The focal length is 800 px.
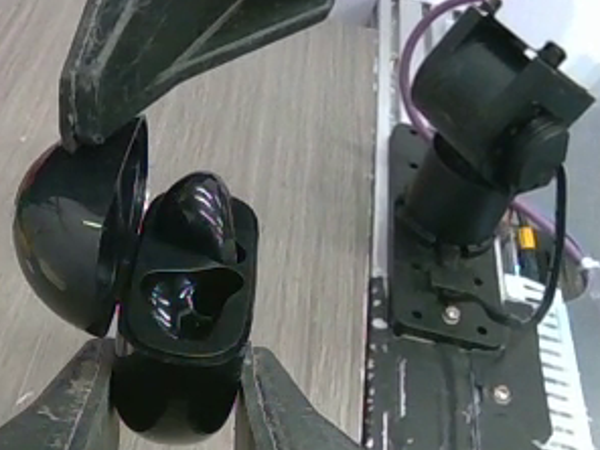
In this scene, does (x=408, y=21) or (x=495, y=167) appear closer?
(x=495, y=167)

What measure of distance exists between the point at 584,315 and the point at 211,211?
0.455m

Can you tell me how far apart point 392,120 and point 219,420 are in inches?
21.17

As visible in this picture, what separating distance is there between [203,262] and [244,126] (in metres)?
0.469

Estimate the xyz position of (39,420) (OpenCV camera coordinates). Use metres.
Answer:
(-0.033, 0.025, 0.097)

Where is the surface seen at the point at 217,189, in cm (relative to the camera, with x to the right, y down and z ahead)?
(-1.4, -0.6, 13.5)

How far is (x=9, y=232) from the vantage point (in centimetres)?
45.6

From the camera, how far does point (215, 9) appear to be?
15.0cm

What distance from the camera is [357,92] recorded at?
25.84 inches

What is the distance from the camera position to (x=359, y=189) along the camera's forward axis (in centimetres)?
57.1

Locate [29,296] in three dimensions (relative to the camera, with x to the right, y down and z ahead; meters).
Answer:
(-0.152, 0.040, 0.428)

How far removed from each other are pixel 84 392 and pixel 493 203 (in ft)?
1.385

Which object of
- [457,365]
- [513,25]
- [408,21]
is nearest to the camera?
[513,25]

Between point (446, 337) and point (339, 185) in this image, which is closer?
point (446, 337)

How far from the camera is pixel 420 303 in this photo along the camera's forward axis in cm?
49.4

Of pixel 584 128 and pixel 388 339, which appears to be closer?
pixel 388 339

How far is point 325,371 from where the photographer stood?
1.473 feet

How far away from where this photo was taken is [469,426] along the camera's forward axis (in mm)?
447

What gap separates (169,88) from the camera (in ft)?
0.447

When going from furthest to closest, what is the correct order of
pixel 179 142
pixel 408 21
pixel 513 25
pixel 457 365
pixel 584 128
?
pixel 408 21 → pixel 584 128 → pixel 179 142 → pixel 457 365 → pixel 513 25

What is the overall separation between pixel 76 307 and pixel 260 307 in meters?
0.361

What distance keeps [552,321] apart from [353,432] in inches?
6.71

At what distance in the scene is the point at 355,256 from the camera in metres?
0.521
